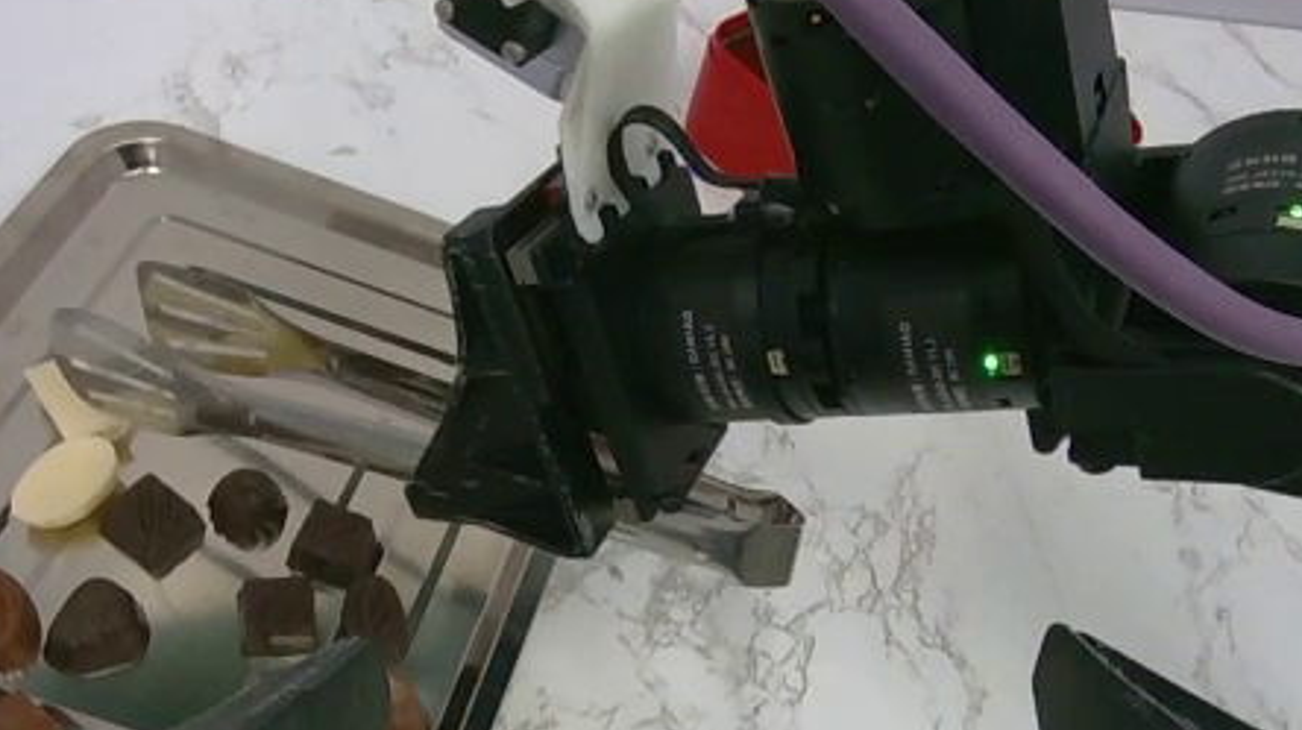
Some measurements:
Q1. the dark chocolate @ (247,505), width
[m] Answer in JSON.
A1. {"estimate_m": 0.029}

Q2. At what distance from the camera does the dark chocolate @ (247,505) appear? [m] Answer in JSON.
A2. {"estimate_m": 0.430}

